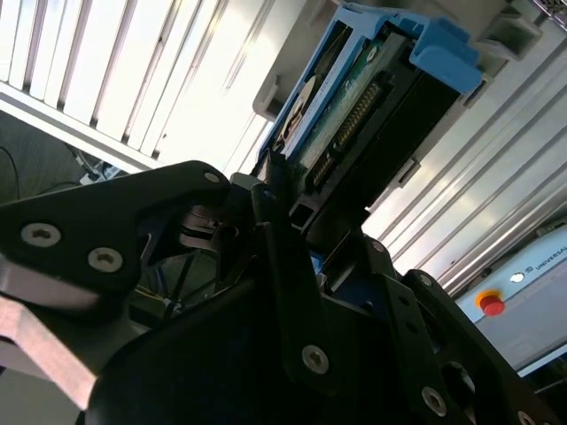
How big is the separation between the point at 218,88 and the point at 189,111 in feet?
0.15

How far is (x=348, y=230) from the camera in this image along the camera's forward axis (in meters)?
0.13

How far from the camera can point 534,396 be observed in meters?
0.09

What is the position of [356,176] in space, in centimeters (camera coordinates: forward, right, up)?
(11.7, 2.5, 1.1)

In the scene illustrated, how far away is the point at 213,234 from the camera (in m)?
0.11

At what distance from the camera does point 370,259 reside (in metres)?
0.12

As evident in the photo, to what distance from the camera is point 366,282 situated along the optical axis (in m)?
0.11

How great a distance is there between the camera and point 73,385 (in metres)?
0.06

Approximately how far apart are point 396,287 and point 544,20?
0.40 meters

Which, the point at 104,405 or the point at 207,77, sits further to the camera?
the point at 207,77

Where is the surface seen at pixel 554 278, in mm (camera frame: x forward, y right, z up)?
(479, 375, -93)

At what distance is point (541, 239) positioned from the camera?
45.0 centimetres

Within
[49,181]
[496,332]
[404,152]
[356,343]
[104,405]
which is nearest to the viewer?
[104,405]

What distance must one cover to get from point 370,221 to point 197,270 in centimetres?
121.0

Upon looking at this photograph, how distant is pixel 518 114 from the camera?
398mm

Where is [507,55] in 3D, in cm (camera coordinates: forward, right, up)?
(32.9, 21.3, 14.7)

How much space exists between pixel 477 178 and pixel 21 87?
0.56 m

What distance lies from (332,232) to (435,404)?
0.226 ft

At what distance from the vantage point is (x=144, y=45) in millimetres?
376

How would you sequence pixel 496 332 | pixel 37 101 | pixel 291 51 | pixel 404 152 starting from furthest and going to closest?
pixel 496 332
pixel 37 101
pixel 291 51
pixel 404 152

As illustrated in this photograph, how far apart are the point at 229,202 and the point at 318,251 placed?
42 millimetres

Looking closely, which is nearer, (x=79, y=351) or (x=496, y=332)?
(x=79, y=351)

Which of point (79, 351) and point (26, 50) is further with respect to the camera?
point (26, 50)
